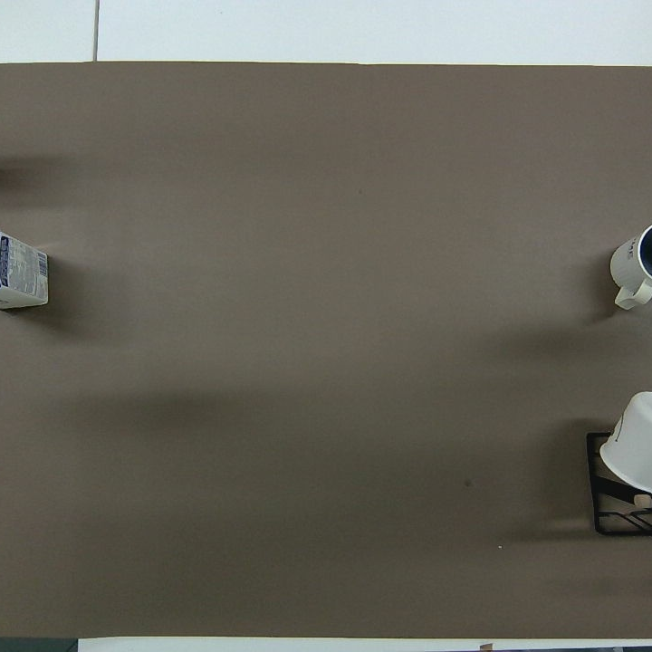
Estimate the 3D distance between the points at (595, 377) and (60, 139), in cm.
82.2
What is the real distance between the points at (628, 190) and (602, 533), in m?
0.474
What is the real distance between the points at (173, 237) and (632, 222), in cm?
64.6
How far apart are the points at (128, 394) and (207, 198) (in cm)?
29.3
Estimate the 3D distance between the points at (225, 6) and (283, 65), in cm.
13.4
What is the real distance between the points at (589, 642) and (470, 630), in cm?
15.7
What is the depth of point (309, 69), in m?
0.894
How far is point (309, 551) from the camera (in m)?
0.823
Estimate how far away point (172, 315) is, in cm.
86.0
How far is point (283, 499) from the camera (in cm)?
83.5
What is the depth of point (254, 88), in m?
0.890
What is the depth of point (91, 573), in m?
0.814
